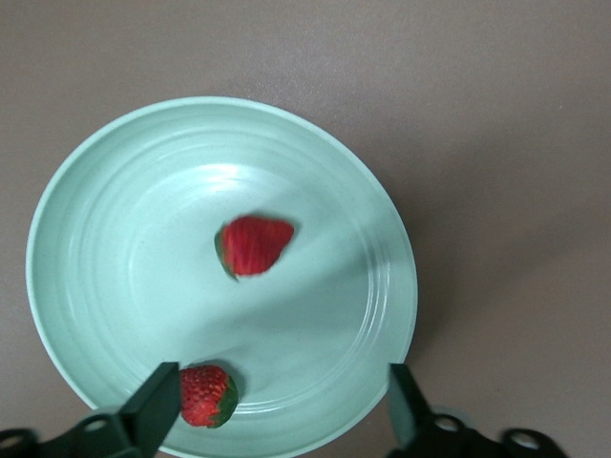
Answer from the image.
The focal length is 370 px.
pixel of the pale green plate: (388, 239)
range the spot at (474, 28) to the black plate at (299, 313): not in this picture
